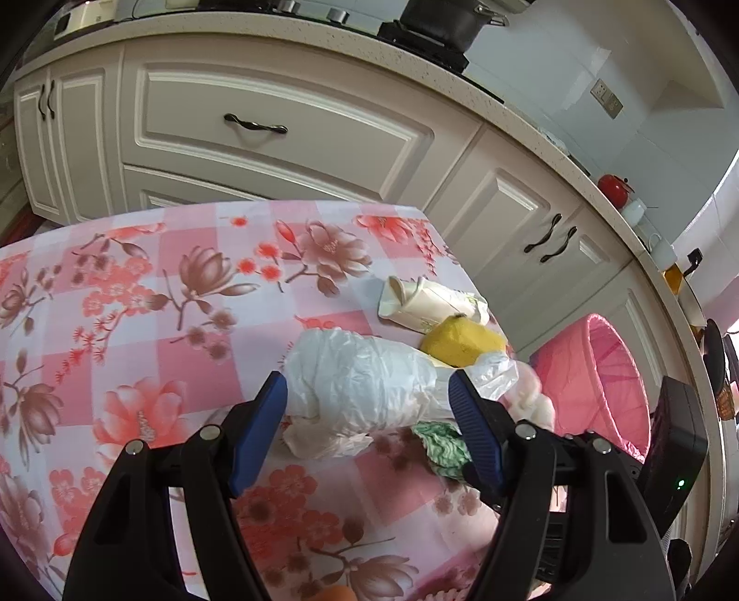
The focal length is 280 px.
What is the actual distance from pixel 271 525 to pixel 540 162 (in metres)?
0.622

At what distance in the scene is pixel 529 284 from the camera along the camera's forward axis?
678mm

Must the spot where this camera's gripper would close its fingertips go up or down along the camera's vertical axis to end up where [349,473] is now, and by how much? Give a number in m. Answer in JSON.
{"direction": "down", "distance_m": 0.077}

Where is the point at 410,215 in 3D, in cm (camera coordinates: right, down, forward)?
(5.9, -12.3, 37.8)

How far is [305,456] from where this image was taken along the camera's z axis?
0.146 meters

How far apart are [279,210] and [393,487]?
0.277 m

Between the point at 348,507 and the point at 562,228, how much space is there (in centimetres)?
66.4

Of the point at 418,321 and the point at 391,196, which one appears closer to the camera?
the point at 418,321

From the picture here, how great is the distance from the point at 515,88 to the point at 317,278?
3.425 ft

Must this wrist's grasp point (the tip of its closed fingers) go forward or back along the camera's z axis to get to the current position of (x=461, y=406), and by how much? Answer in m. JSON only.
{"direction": "back", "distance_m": 0.027}

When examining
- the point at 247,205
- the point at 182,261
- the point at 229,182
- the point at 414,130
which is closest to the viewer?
the point at 182,261

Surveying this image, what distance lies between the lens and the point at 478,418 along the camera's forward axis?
0.283ft

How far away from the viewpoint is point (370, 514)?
0.151m

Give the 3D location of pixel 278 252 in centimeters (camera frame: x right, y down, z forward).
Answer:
(-8.2, -4.7, 24.8)

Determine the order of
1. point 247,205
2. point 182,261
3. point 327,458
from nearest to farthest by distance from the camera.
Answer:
point 327,458
point 182,261
point 247,205

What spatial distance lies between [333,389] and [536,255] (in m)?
0.652

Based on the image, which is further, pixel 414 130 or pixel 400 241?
pixel 414 130

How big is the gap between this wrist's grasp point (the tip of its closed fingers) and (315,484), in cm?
8.8

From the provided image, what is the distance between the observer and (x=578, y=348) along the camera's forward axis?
0.269 meters

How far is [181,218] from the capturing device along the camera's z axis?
8.84 inches

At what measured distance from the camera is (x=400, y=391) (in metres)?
0.134

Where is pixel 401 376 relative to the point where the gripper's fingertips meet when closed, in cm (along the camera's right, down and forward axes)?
(1.7, 0.1, 0.6)

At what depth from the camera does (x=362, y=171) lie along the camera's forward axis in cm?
48.8

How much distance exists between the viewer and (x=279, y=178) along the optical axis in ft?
1.638

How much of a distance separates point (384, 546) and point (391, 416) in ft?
0.349

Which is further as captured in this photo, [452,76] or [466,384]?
[452,76]

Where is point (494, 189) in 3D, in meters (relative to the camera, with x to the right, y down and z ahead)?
(0.248, -0.223, 0.485)
